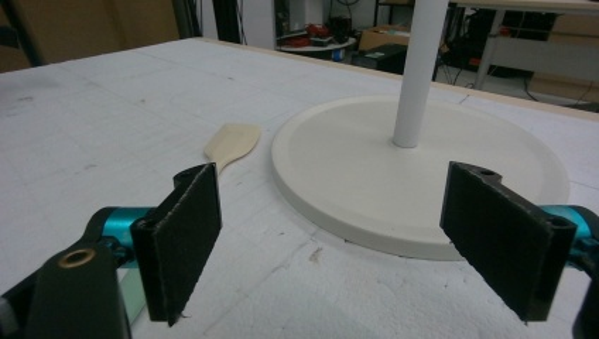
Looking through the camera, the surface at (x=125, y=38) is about 1.436 meters away.
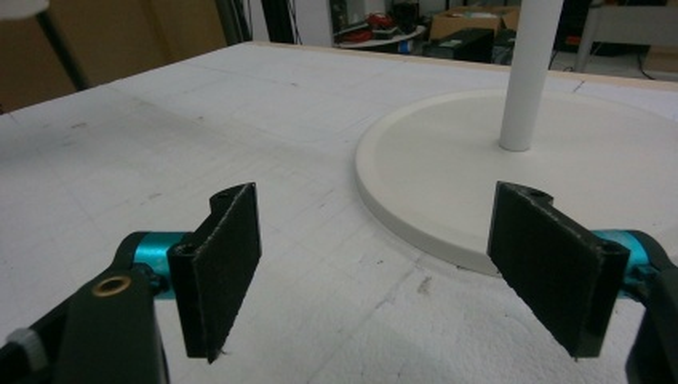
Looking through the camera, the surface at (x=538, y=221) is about 0.082 meters away.
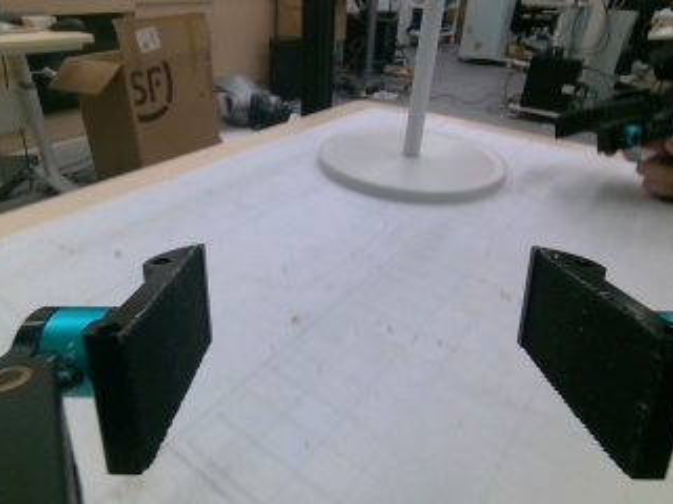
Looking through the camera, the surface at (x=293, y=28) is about 3.255 meters away.
